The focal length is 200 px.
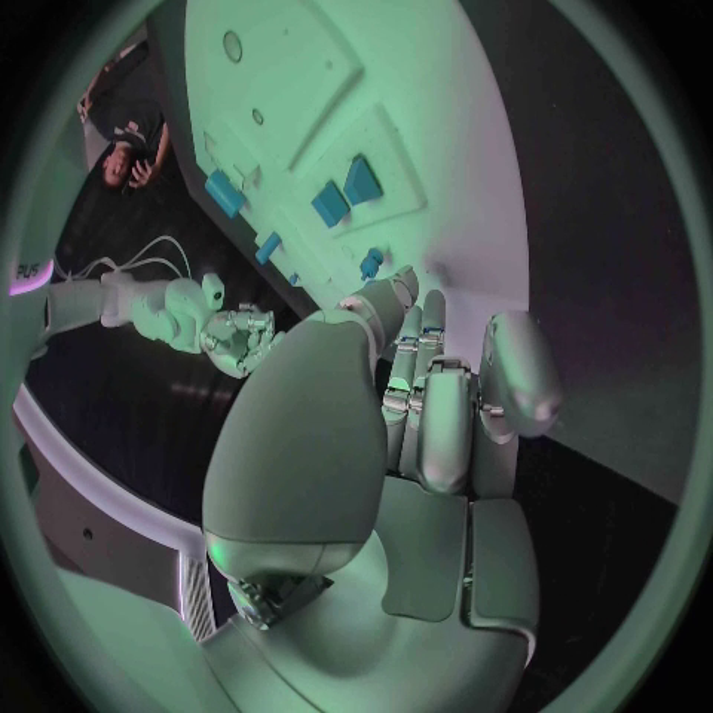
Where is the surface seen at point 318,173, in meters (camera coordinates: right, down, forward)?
(-0.029, -0.106, 0.120)

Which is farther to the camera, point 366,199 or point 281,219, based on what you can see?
point 281,219

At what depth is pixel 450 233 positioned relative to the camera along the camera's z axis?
0.341 ft

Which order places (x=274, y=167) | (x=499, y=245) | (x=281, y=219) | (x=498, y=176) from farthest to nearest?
(x=281, y=219), (x=274, y=167), (x=499, y=245), (x=498, y=176)

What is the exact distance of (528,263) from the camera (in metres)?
0.080

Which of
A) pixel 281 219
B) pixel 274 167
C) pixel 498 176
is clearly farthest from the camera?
pixel 281 219

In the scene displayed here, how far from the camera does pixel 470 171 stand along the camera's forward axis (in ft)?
0.226

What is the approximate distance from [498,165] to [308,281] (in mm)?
283

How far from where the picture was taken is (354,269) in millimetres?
211

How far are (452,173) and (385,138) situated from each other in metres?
0.036

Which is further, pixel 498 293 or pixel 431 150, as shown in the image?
pixel 498 293

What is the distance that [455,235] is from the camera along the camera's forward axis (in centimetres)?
10.2

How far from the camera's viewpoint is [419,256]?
135mm

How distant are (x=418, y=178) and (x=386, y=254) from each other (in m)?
0.070

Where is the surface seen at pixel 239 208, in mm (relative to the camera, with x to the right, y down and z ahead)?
(-175, -176, 237)

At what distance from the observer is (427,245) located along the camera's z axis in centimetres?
12.4

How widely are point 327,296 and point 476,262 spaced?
261 mm

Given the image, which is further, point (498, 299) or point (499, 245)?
point (498, 299)

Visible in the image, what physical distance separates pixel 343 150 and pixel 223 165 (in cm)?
18.7

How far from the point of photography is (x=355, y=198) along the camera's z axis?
0.322 ft

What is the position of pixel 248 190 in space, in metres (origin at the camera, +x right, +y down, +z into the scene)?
(-0.148, -0.181, 0.214)

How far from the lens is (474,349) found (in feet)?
0.562

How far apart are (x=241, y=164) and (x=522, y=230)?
0.782ft
